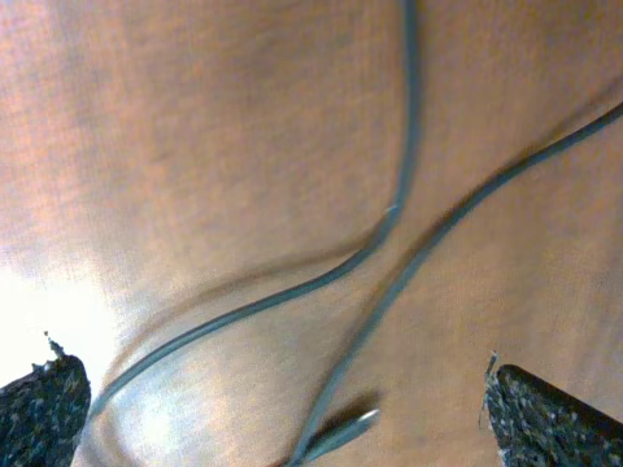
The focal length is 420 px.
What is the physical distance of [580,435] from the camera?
0.231 feet

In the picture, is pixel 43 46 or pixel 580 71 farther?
pixel 580 71

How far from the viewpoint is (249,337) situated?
171mm

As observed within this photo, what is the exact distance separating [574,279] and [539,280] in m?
0.02

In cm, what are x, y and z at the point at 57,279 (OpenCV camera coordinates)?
(-9.2, 1.7, 14.8)

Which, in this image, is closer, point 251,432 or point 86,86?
point 86,86

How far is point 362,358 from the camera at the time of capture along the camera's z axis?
0.18 meters

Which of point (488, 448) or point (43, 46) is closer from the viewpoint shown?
point (43, 46)

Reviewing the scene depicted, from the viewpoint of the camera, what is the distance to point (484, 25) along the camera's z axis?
0.14m

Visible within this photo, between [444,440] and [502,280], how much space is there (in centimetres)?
9.3

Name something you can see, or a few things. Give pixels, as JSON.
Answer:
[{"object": "cable", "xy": [412, 265]}]

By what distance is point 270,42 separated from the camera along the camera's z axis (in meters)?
0.13

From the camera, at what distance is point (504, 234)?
17.3cm

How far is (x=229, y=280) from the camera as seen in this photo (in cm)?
16.0

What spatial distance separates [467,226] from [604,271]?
0.242 feet

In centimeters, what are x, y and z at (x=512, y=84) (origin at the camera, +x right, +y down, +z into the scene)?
(7.0, -5.2, 14.9)

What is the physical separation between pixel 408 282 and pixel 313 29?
0.333 feet

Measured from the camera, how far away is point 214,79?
0.433 ft
